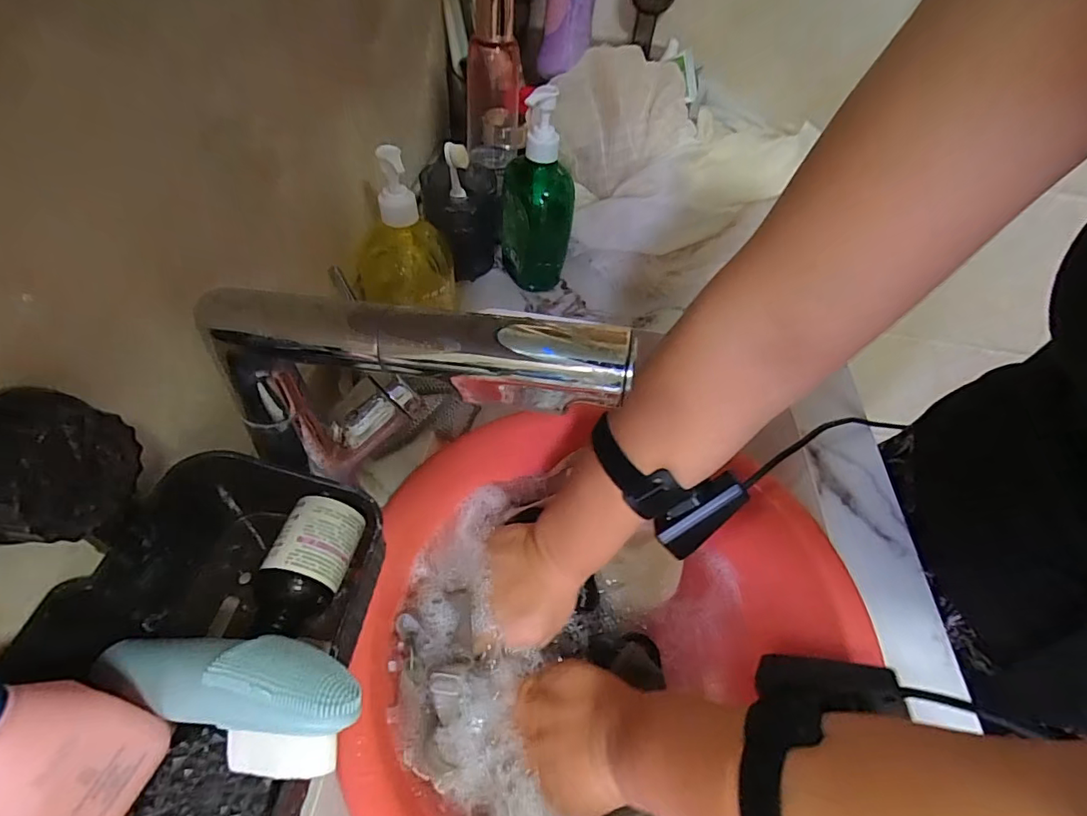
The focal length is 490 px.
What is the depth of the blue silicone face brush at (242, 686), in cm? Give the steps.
Opposite edges: (91, 672), (361, 693)
Real size across the line of sight ≈ 11.2 cm
Apparent size = √((361 - 91)² + (693 - 672)²) = 271 px
Distance from the camera = focal length × real size / apparent size = 490 × 11.2 / 271 = 20.3 cm
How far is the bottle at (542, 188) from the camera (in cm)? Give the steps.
Opposite edges: (538, 86), (537, 292)
Real size across the line of sight ≈ 21.1 cm
Apparent size = √((538 - 537)² + (292 - 86)²) = 206 px
Distance from the camera = focal length × real size / apparent size = 490 × 21.1 / 206 = 50.2 cm
